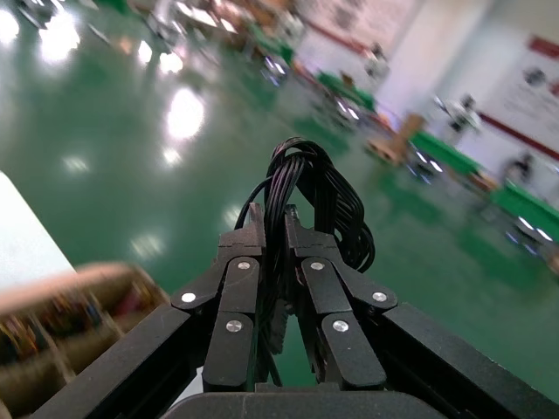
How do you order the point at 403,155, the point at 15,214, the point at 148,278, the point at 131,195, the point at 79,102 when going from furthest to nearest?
the point at 403,155
the point at 79,102
the point at 131,195
the point at 15,214
the point at 148,278

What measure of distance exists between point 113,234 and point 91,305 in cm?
157.3

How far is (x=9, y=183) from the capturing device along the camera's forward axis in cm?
101.1

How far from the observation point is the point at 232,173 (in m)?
3.160

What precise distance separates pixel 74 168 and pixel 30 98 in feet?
3.084

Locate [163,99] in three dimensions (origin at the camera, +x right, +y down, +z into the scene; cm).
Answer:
(-116.8, -110.4, 376.0)

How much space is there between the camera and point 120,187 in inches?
92.64

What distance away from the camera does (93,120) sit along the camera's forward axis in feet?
9.450

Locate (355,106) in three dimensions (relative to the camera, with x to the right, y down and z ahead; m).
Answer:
(1.174, -1.608, 6.051)

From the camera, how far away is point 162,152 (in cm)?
293.1

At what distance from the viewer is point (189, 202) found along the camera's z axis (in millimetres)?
2545

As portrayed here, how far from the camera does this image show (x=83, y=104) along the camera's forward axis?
2.992 meters

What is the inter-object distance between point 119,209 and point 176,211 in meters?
0.367

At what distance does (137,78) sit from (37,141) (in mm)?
1860

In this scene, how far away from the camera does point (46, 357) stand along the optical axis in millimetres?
490

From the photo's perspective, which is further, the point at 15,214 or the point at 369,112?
the point at 369,112

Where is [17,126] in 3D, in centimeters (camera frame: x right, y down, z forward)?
(-174.5, -55.6, 238.6)

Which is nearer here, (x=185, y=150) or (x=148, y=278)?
(x=148, y=278)

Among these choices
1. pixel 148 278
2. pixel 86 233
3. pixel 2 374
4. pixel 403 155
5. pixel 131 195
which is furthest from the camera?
pixel 403 155

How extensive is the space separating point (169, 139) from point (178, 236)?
124.2cm

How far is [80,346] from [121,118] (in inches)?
115.18

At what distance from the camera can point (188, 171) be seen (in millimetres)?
2871
